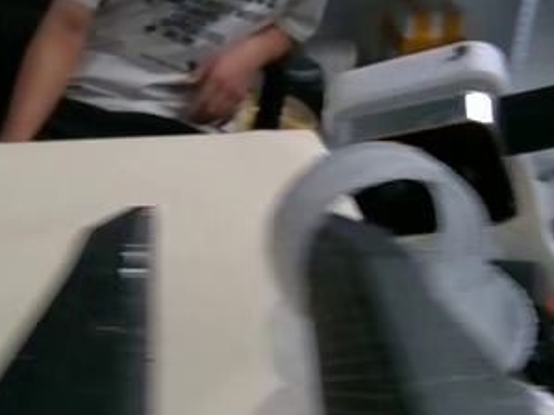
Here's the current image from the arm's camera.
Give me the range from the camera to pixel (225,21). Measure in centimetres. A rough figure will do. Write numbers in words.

one hundred twenty centimetres

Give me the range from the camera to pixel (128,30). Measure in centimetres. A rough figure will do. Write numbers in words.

one hundred seventeen centimetres

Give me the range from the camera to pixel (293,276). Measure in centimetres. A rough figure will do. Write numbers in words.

eleven centimetres

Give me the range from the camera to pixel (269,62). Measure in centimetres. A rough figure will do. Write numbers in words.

one hundred twenty-five centimetres

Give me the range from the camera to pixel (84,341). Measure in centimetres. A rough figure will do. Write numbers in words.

seven centimetres

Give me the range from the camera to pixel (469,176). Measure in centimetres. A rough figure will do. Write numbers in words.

nineteen centimetres

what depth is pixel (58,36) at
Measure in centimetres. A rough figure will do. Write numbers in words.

one hundred eleven centimetres

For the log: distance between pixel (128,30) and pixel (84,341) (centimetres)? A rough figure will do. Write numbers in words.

one hundred sixteen centimetres

